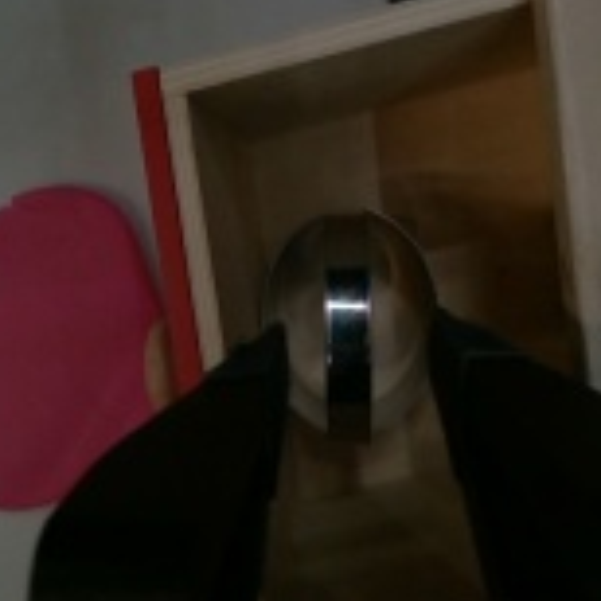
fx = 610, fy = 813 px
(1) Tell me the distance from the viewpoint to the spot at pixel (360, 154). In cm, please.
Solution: 21.1 cm.
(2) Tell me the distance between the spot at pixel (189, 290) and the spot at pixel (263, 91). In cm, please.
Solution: 4.3 cm.
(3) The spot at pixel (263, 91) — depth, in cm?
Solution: 15.4 cm.
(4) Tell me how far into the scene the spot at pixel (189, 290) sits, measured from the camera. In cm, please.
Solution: 14.1 cm.
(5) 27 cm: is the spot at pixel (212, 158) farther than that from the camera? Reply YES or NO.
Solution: NO.
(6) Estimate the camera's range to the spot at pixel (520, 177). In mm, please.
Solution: 208 mm.
